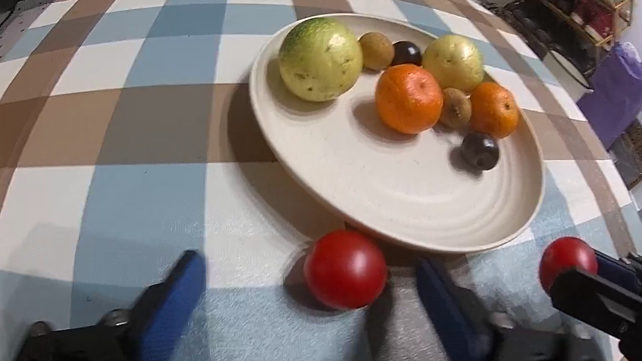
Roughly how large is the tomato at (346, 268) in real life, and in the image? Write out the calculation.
Actual span ≈ 2.9 cm
Opposite edges: (317, 298), (373, 242)
Span in pixels = √((373 − 317)² + (298 − 242)²) = 79 px
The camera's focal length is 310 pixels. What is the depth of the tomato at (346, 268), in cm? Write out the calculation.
Distance = focal length × actual span / span in pixels = 310 × 2.9 / 79 = 11.4 cm
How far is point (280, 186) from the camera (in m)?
0.152
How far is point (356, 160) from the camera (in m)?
0.166
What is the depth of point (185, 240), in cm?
12.6
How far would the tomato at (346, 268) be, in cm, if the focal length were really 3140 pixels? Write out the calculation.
Distance = focal length × actual span / span in pixels = 3140 × 2.9 / 79 = 115.3 cm
